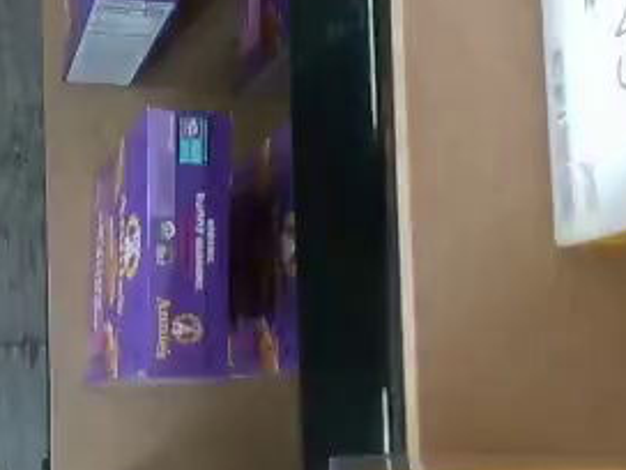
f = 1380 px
[request] What depth does the camera see the wooden board @ [516, 362] at (meters)? Answer in JSON.
[reply] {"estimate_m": 0.261}
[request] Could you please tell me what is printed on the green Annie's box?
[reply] The Annie's box is purple, not green.
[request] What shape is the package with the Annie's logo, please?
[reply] A rectangular box
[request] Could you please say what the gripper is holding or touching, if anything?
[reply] The gripper does not appear to be holding or touching anything.
